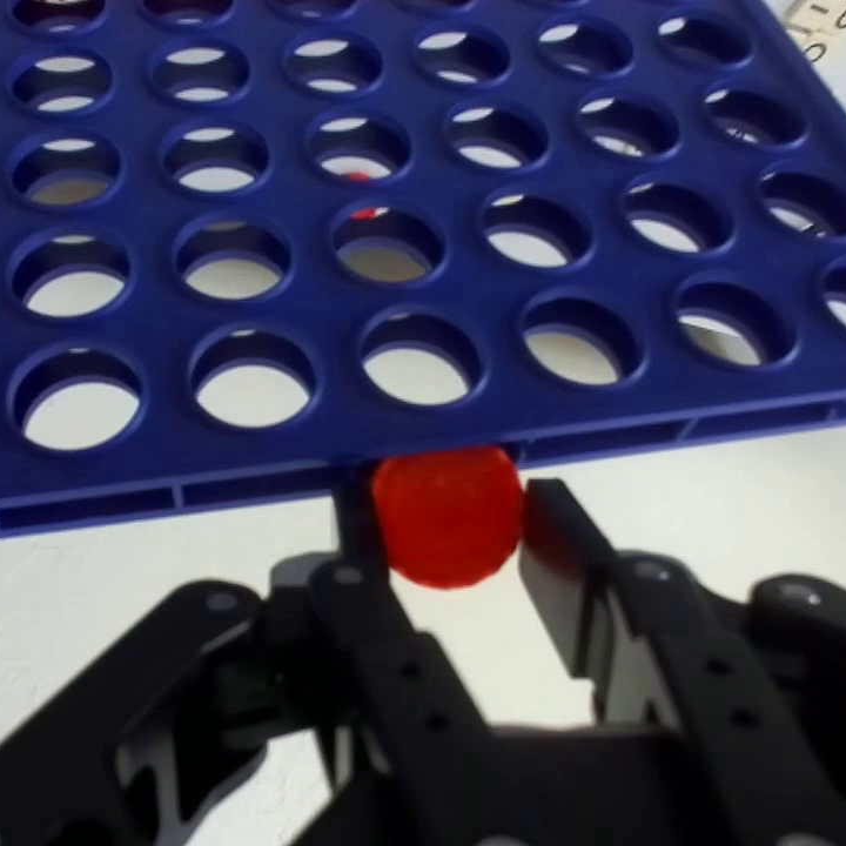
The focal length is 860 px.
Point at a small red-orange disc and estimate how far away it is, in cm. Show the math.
Pixel: (448, 495)
Edges: (442, 453), (458, 587)
Size in the image = √((458 − 442)² + (587 − 453)²) = 135 px
Real size ≈ 2.5 cm
Distance = focal length × real size / size in the image = 860 × 2.5 / 135 = 15.9 cm
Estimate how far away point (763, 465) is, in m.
0.71
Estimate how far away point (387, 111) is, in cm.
21.6
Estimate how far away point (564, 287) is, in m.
0.19
